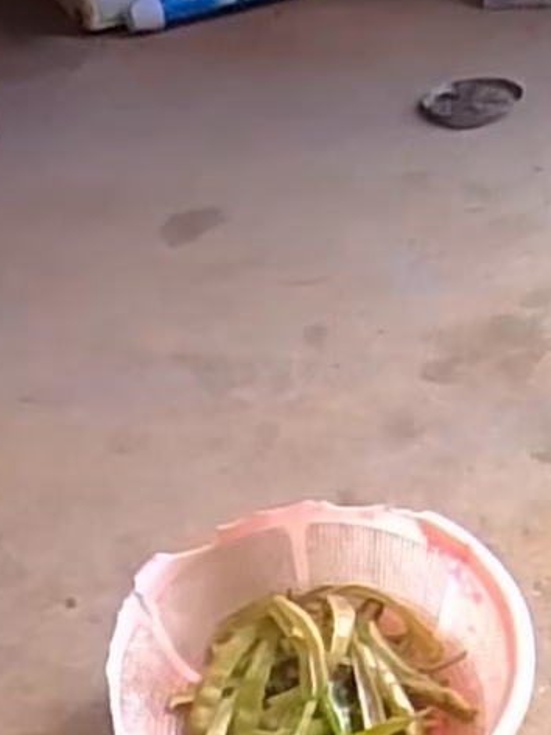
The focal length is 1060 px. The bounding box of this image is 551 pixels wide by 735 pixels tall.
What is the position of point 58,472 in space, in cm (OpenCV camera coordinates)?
(-20.8, 10.2, 103.5)

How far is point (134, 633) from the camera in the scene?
2.487 ft

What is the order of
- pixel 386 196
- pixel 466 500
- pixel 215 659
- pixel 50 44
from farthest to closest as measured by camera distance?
1. pixel 50 44
2. pixel 386 196
3. pixel 466 500
4. pixel 215 659

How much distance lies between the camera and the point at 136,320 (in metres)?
1.262

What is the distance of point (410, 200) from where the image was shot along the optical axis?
138.0 centimetres

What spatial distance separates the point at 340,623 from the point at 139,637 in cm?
14.8

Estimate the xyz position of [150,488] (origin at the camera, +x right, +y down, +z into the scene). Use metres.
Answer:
(-0.117, 0.113, 0.998)

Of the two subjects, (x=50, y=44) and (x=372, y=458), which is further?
(x=50, y=44)

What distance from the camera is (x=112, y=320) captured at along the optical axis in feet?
4.169

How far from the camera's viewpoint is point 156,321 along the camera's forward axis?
124.4 cm

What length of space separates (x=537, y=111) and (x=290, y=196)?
0.405 m

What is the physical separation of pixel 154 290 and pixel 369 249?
26.6cm

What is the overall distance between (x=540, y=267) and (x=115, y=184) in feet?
1.927

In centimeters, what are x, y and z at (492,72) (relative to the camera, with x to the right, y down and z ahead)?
(33.1, -44.9, 161.2)

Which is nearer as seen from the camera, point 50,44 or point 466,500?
point 466,500

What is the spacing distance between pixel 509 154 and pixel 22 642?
0.926m

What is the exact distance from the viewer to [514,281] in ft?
3.993

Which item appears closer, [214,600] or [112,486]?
[214,600]

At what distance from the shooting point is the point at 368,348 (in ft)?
3.709

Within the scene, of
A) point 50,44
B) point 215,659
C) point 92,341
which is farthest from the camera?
point 50,44

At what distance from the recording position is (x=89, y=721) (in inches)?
31.75

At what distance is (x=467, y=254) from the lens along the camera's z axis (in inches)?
50.72

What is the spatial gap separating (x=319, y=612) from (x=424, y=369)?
0.342 m
